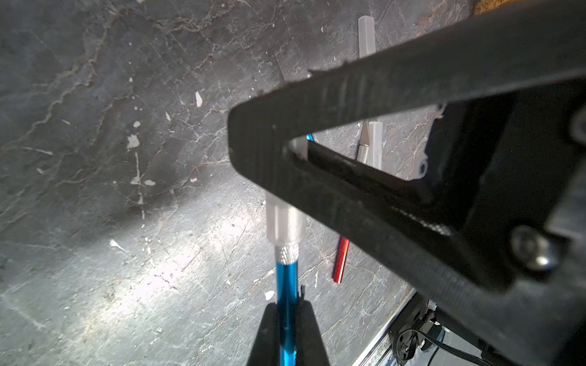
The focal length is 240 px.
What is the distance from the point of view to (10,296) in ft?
0.318

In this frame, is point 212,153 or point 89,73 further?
point 212,153

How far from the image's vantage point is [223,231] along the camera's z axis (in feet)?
0.478

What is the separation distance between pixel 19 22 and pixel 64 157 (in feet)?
0.154

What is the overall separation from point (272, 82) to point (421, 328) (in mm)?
336

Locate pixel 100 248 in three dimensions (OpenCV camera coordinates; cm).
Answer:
(-9.2, 2.9, 11.2)

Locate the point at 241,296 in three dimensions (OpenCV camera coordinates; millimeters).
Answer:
(-35, 72, 162)

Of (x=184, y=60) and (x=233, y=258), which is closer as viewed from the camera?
(x=184, y=60)

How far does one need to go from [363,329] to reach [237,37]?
278 millimetres

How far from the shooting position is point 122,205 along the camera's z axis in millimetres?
114

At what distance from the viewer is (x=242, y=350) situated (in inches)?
6.72

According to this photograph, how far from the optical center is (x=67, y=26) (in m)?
0.093

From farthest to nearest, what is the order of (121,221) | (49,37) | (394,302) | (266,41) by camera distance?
1. (394,302)
2. (266,41)
3. (121,221)
4. (49,37)

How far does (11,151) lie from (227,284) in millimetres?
117

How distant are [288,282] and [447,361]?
513mm

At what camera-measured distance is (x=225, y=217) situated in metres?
0.145

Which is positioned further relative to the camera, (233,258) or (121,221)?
(233,258)

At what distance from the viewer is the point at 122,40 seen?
103mm

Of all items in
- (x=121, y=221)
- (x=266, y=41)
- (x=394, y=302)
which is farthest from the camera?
(x=394, y=302)

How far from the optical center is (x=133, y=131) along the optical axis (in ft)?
0.365

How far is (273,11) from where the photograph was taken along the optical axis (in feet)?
0.456

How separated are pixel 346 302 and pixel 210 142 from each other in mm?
190

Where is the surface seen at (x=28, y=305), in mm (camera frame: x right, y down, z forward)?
(-114, 50, 101)
